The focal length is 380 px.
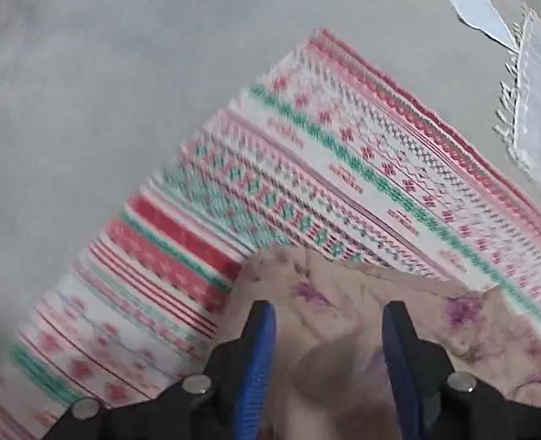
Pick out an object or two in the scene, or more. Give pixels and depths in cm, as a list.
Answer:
- striped patterned blanket (318,175): 33.6 cm
- grey bed (55,91): 28.5 cm

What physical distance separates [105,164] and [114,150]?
1.4 centimetres

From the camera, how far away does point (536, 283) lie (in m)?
0.376

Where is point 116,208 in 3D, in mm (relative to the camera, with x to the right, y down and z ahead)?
(-117, -9, 270)

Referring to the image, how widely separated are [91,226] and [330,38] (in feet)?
1.164

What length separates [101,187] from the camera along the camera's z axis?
0.272 meters

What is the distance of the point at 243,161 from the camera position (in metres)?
0.318

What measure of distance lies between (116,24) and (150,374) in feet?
1.077

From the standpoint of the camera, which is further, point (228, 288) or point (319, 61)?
point (319, 61)

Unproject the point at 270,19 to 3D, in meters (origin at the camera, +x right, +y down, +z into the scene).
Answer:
(-0.008, -0.239, 0.409)

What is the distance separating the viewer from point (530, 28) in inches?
33.34

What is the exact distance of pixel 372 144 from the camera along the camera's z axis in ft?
1.248

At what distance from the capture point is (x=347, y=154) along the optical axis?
1.178 ft

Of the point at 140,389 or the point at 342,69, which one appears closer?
the point at 140,389

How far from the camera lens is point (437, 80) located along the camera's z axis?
484mm

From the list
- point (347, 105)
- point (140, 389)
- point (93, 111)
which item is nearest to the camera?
point (140, 389)

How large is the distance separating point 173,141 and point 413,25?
46.2 cm

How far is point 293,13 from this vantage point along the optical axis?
42.8 cm
